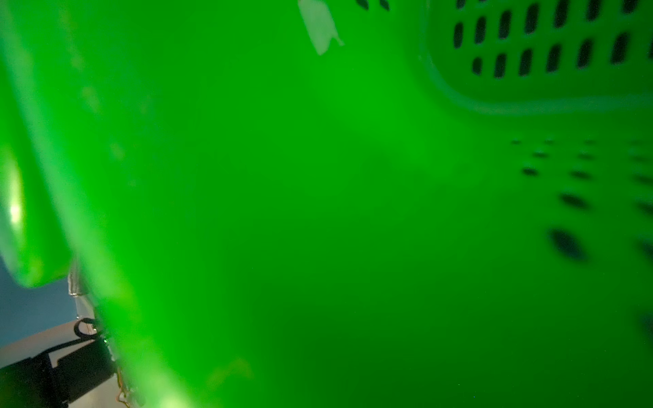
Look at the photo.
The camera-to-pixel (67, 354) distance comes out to 34.4 cm.
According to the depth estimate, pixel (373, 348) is 8.8 cm from the camera.
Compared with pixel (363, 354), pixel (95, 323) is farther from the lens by 30.0 cm.
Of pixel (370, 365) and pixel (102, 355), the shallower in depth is pixel (370, 365).
